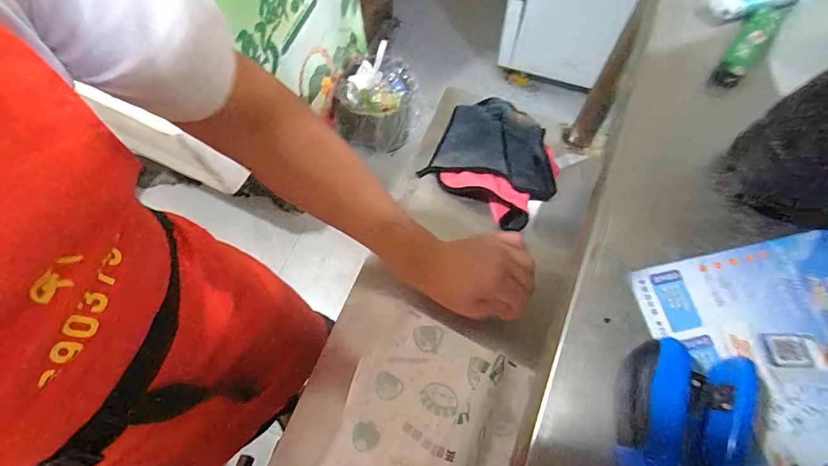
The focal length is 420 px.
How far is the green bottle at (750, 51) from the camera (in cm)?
31.2
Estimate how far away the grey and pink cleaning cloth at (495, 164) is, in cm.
60.9
